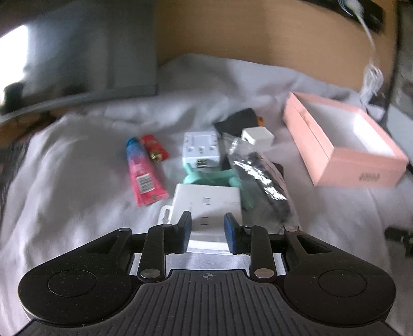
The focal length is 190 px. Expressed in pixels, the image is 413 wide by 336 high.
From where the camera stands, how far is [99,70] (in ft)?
0.820

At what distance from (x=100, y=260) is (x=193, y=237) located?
10.5 centimetres

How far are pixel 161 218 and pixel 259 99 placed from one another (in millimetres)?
285

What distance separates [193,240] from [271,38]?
1.352ft

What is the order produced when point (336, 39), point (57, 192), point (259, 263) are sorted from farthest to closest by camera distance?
point (336, 39) > point (57, 192) > point (259, 263)

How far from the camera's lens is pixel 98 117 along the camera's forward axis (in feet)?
0.948

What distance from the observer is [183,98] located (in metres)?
0.328

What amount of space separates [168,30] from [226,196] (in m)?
0.363

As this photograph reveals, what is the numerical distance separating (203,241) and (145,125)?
236mm

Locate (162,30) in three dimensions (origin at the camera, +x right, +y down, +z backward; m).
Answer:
(-0.097, -0.300, -0.325)

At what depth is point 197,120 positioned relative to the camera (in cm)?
34.6

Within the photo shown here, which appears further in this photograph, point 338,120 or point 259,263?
point 338,120

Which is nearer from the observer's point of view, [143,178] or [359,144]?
[143,178]

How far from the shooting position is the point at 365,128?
0.319 metres

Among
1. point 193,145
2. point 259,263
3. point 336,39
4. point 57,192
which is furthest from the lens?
point 336,39

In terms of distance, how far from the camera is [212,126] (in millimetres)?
353

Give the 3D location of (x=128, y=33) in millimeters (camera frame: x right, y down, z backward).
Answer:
(-119, -207, -220)

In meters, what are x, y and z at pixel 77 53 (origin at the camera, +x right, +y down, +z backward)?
(-0.222, -0.201, -0.228)

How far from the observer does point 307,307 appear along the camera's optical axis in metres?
0.040

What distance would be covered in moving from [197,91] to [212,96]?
30mm

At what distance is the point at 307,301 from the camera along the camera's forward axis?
0.140ft

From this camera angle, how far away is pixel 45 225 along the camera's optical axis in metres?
0.160

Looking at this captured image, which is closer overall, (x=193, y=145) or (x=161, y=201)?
(x=161, y=201)
